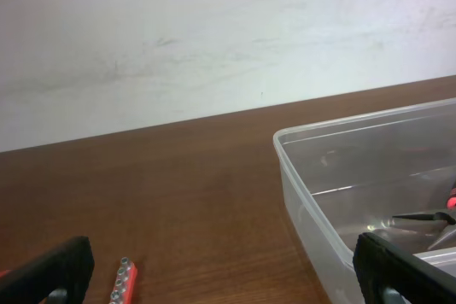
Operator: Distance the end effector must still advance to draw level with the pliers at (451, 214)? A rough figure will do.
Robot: Something like 6 inches.
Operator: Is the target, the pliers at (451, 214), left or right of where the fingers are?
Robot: Hmm, right.
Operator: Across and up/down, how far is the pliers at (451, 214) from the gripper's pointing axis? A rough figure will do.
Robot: Shift 9 inches right and 4 inches down.
